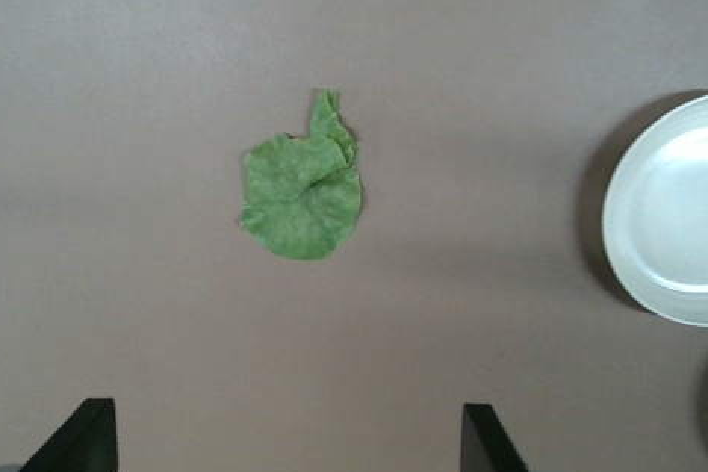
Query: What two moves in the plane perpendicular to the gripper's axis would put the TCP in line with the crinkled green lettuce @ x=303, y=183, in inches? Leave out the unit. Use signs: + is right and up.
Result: (-0.4, 2.2)
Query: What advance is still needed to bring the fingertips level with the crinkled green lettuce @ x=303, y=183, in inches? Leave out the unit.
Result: 13.0
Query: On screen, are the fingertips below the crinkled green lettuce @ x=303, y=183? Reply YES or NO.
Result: YES
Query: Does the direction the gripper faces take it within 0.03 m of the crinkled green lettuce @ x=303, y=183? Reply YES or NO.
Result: NO
